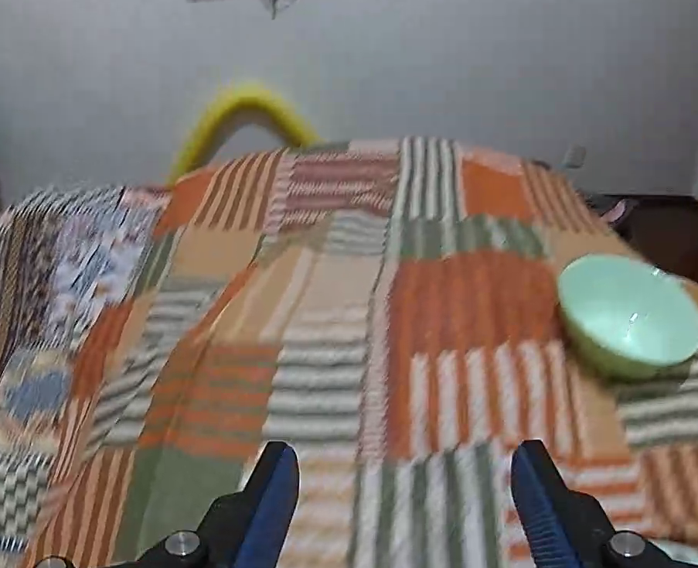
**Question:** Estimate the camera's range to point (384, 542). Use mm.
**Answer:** 271 mm

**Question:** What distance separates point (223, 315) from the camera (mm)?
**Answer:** 464 mm

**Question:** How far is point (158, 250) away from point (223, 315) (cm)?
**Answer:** 29.1 cm

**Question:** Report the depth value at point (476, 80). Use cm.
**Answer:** 150.4 cm

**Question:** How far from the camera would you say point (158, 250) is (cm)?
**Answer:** 68.7 cm

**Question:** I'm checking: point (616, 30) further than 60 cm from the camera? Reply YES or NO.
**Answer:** YES

